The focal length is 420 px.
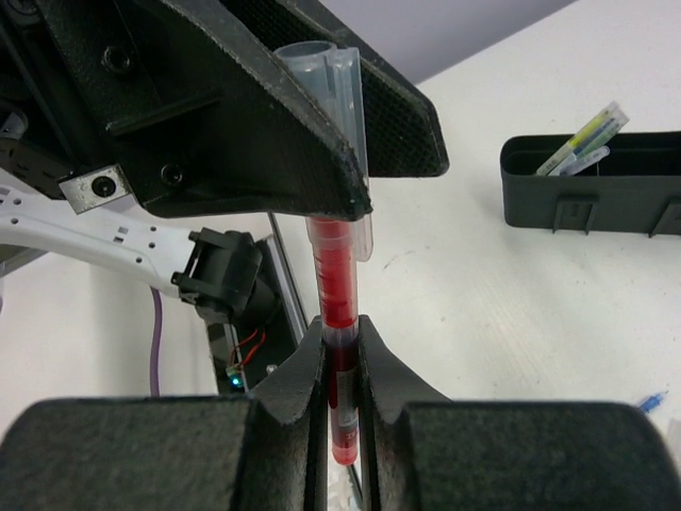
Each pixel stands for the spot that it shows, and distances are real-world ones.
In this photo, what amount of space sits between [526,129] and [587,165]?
7.89 inches

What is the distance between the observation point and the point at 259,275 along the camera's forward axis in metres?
0.555

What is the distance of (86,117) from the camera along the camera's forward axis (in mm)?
113

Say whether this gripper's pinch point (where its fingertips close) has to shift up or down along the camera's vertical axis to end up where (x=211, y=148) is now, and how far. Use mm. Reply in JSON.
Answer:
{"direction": "up", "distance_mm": 45}

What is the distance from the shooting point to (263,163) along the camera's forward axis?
0.280 ft

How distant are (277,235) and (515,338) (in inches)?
13.18

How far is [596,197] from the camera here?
39.8 centimetres

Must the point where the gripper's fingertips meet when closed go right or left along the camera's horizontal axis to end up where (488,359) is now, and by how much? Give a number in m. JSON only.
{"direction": "right", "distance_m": 0.145}

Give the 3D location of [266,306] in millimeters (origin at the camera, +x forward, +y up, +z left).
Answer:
(496, -52, 98)

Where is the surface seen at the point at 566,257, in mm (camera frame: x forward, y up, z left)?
(449, 5, -235)

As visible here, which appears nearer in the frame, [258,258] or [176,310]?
[258,258]

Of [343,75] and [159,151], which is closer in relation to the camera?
[343,75]

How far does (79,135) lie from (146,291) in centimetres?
55.7

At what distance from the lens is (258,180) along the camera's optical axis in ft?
0.298

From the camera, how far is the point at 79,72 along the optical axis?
0.329 ft

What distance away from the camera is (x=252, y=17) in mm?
91

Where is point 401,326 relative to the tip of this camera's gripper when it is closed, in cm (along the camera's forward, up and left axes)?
(32.5, -5.5, -6.1)

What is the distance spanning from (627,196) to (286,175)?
410mm

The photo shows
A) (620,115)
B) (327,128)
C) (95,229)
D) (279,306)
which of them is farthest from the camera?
(279,306)

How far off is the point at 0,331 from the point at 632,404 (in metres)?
0.890

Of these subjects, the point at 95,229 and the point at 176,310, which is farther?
the point at 176,310

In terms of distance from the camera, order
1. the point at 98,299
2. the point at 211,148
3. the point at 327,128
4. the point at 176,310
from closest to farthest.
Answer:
the point at 327,128
the point at 211,148
the point at 176,310
the point at 98,299

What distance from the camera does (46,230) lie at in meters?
0.372

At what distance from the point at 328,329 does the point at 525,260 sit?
1.329 ft

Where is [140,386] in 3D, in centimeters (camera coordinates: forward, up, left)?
(54.6, -16.4, 27.4)

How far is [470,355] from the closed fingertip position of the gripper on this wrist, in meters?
0.324

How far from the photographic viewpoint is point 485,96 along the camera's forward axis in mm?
585
